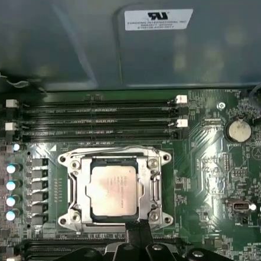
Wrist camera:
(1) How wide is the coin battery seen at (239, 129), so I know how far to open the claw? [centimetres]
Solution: 2.3
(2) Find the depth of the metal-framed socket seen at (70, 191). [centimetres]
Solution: 20.8
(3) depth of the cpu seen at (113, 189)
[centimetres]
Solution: 20.4
